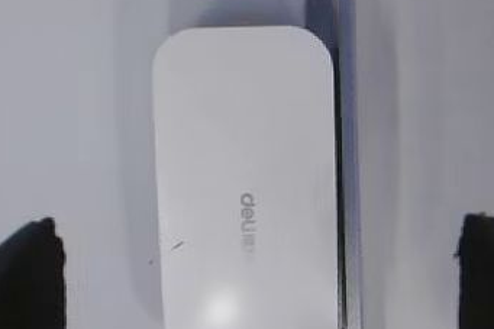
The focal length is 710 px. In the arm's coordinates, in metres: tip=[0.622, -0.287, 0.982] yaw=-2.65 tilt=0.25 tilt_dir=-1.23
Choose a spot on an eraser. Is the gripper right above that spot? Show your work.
Eraser: pixel (248, 207)
Spot straight below the gripper: (239, 125)
Error right in the picture ≈ 0.003 m
Error up in the picture ≈ -0.029 m
Picture right, in the arm's axes = (cos(yaw), sin(yaw)) = (cos(-2.65), sin(-2.65)) = (-0.882, -0.472)
Picture up, in the arm's axes = (-sin(yaw), cos(yaw)) = (0.472, -0.882)
Move = error right · picture right + error up · picture up = 0.003 · (-0.882, -0.472) + (-0.029) · (0.472, -0.882) = (-0.016, 0.024) m
Goal = tip + move = (0.622, -0.287) + (-0.016, 0.024) = (0.606, -0.263) m
Distance to move = √((-0.016)² + 0.024²) = 0.029 m
Lined up (within 0.02 m)? 0.029 ≥ 0.02, so no
